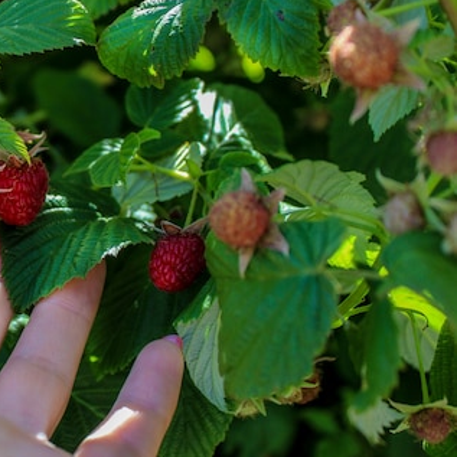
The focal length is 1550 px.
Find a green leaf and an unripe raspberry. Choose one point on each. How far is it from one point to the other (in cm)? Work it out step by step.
Green leaf: at (274, 309), depth ≈ 44.6 cm
Unripe raspberry: at (365, 55), depth ≈ 42.4 cm
Difference in the image plane ≈ 7.5 cm
Depth difference = 44.6 - 42.4 = 2.2 cm
Distance = sqrt(difference in the image plane^2 + depth difference^2) = sqrt(7.5^2 + 2.2^2) = 7.8 cm
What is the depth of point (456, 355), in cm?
49.8
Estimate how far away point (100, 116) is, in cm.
77.3
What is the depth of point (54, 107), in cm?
77.4
